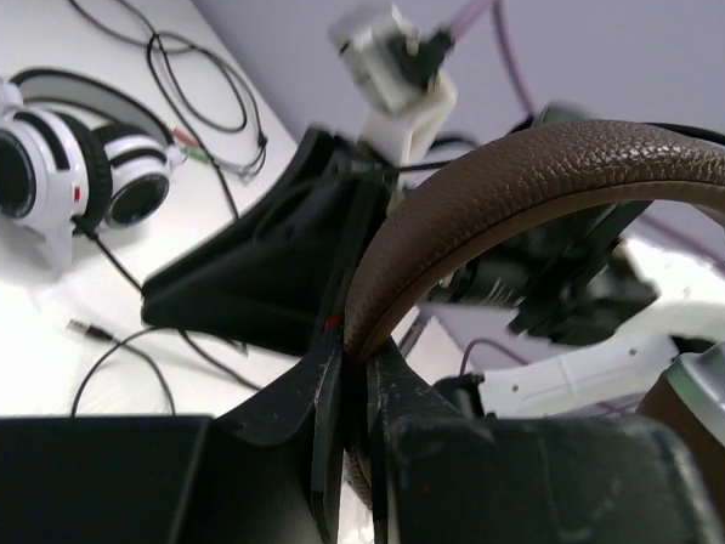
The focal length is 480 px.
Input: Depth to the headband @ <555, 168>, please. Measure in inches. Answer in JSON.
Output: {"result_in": 4.0}
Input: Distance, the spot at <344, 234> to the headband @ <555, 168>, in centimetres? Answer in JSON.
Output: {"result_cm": 11.8}
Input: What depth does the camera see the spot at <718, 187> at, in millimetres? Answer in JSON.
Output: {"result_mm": 100}
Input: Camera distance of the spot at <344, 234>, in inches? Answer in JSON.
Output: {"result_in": 8.2}
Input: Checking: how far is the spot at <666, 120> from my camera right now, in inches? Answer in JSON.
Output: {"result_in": 23.8}
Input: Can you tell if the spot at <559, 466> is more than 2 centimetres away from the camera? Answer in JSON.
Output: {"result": true}
